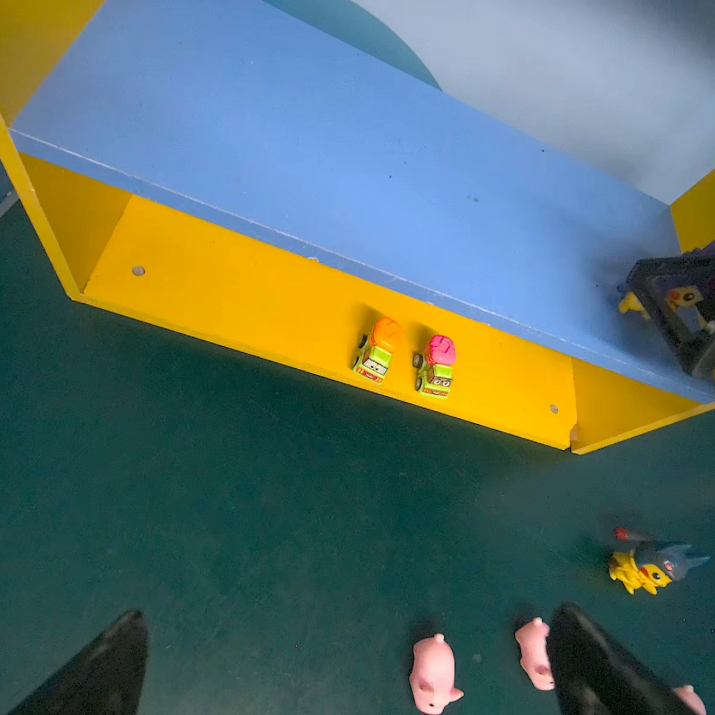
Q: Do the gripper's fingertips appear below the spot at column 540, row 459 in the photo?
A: yep
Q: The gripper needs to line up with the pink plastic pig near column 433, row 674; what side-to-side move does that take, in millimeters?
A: right by 61
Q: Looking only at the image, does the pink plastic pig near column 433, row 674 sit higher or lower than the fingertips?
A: lower
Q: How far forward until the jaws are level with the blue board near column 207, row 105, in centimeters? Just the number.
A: 23.5
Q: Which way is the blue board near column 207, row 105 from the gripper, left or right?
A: left
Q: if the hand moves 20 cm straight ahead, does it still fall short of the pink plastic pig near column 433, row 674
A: nope
